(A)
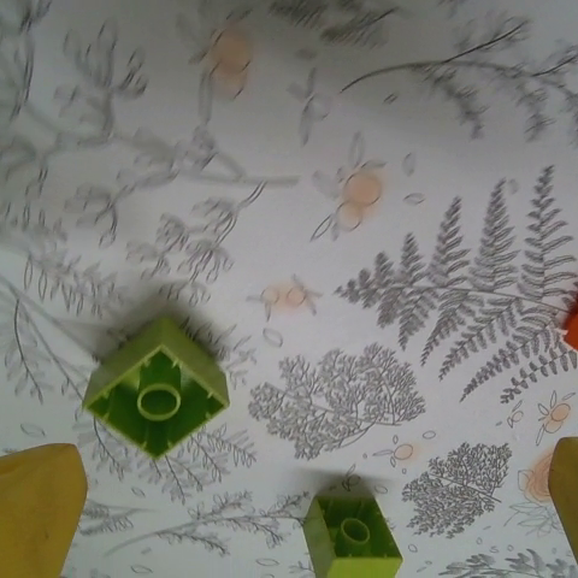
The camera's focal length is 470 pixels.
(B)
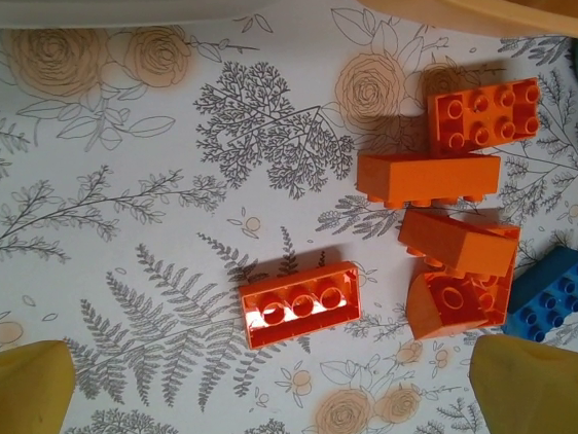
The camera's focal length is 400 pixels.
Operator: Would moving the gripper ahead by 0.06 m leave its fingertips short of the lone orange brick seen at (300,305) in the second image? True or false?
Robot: true
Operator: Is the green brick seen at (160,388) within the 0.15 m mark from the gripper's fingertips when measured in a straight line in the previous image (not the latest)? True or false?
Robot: true
